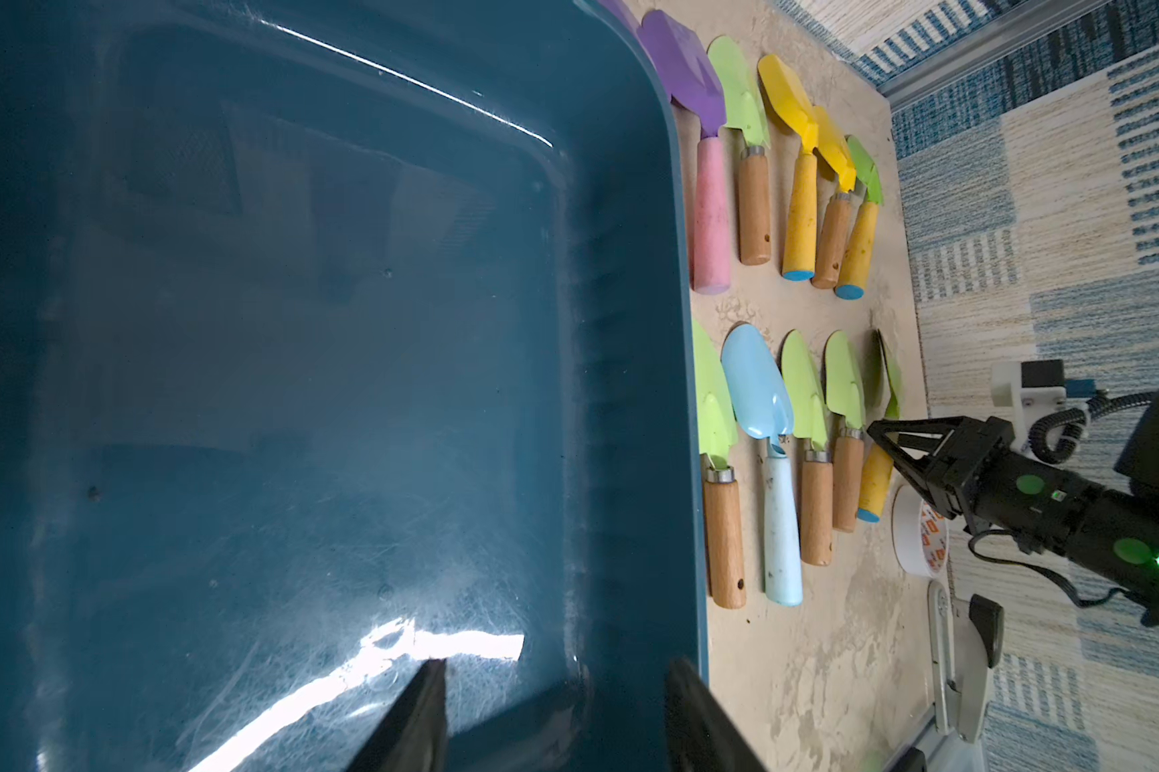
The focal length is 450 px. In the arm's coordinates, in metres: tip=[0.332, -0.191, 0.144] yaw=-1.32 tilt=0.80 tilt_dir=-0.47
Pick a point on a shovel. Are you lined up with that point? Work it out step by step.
Shovel: pixel (764, 411)
Spot straight below the gripper: (403, 537)
Error right in the image ≈ 0.257 m
Error up in the image ≈ 0.058 m
Image right, in the arm's axes = (cos(yaw), sin(yaw)) = (cos(-1.32), sin(-1.32)) = (0.248, -0.969)
Image up, in the arm's axes = (-sin(yaw), cos(yaw)) = (0.969, 0.248)
Move = error right · image right + error up · image up = 0.257 · (0.248, -0.969) + 0.058 · (0.969, 0.248) = (0.120, -0.235) m
Target = tip + move = (0.332, -0.191) + (0.120, -0.235) = (0.452, -0.426) m
Distance to move = √(0.120² + (-0.235)²) = 0.264 m
Lined up (within 0.02 m)? 0.264 ≥ 0.02, so no
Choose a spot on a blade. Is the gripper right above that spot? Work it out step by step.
Blade: pixel (746, 115)
Spot straight below the gripper: (403, 537)
Error right in the image ≈ 0.257 m
Error up in the image ≈ 0.281 m
Image right, in the arm's axes = (cos(yaw), sin(yaw)) = (cos(-1.32), sin(-1.32)) = (0.248, -0.969)
Image up, in the arm's axes = (-sin(yaw), cos(yaw)) = (0.969, 0.248)
Move = error right · image right + error up · image up = 0.257 · (0.248, -0.969) + 0.281 · (0.969, 0.248) = (0.336, -0.179) m
Target = tip + move = (0.332, -0.191) + (0.336, -0.179) = (0.668, -0.370) m
Distance to move = √(0.336² + (-0.179)²) = 0.381 m
Lined up (within 0.02 m)? 0.381 ≥ 0.02, so no
